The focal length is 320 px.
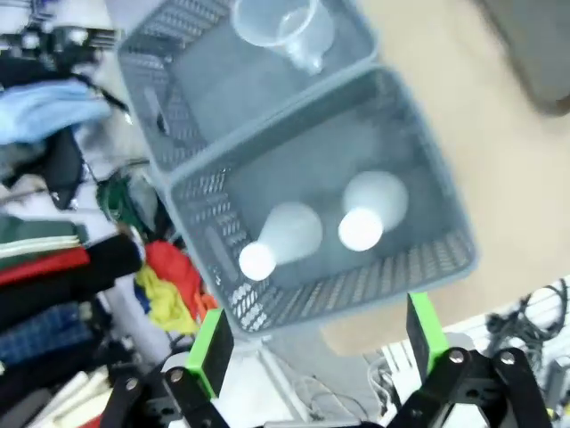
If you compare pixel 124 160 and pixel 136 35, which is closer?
pixel 136 35

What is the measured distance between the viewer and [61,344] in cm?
91.8

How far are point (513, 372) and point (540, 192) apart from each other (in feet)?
1.27

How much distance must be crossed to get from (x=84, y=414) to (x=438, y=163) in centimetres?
138.1

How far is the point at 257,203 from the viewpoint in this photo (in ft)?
1.58

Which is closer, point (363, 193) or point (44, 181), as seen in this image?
point (363, 193)

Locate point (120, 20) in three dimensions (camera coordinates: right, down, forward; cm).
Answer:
(-105.2, -125.0, 157.6)

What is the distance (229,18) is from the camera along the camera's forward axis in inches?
16.67

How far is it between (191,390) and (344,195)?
36.4cm

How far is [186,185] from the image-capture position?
1.348 feet

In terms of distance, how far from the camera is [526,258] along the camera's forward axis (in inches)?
14.24

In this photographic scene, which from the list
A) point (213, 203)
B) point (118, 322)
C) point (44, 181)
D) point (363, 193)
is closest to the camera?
point (363, 193)

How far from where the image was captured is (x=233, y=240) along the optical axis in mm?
463

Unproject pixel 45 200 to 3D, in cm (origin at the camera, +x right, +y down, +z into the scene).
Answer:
(-190.8, -15.1, 205.1)

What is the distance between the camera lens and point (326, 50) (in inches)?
15.13

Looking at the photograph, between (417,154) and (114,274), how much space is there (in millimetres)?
1360

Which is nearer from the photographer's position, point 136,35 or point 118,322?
point 136,35

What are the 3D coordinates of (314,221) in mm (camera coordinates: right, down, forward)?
(38, 3, 443)

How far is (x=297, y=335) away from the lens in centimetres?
161.3

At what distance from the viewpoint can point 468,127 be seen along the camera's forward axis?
0.36 metres

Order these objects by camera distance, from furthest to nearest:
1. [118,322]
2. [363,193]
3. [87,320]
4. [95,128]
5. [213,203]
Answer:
[118,322]
[95,128]
[87,320]
[213,203]
[363,193]

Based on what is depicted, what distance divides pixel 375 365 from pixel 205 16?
5.215 ft

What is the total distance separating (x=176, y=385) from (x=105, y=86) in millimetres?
2135
